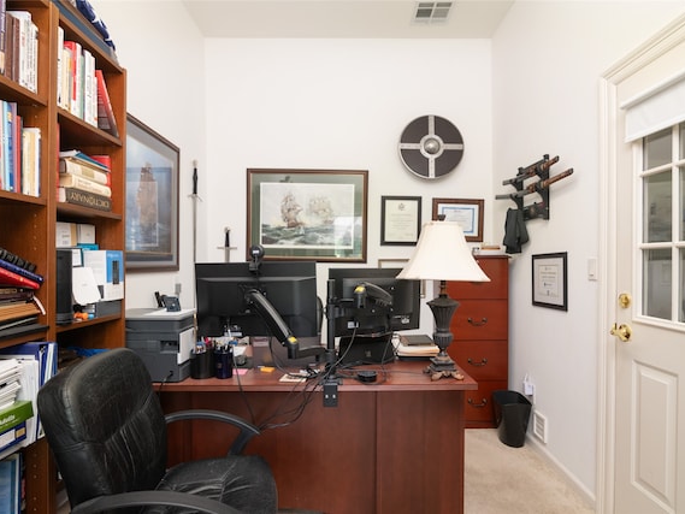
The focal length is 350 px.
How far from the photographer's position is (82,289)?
137 centimetres

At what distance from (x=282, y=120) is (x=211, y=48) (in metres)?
0.91

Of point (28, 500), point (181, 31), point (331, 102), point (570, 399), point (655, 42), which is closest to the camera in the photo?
point (28, 500)

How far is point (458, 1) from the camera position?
2.71 m

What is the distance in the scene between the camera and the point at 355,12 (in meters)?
2.85

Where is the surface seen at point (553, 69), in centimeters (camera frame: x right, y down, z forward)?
(140, -125, 226)

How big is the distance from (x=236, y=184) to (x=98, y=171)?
69.5 inches

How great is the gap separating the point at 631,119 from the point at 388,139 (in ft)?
6.28

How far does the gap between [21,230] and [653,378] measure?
2.59 metres

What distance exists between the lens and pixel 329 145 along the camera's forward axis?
127 inches

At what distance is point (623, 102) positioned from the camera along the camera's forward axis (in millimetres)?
1650

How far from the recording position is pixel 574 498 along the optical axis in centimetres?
194

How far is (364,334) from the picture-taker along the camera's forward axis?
1798 mm

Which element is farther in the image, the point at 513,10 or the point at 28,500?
the point at 513,10

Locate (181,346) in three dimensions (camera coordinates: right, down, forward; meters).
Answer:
(-0.74, 0.41, 1.62)

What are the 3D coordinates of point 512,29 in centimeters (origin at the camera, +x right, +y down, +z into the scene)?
(138, -184, 277)

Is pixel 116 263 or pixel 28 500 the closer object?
pixel 28 500

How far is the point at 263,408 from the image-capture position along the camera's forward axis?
173 centimetres

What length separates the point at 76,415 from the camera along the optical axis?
3.19 feet

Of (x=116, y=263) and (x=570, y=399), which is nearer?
(x=116, y=263)

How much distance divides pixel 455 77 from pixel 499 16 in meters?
0.54

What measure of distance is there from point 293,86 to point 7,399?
9.77 ft

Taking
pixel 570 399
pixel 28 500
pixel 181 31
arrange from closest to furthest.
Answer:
pixel 28 500
pixel 570 399
pixel 181 31
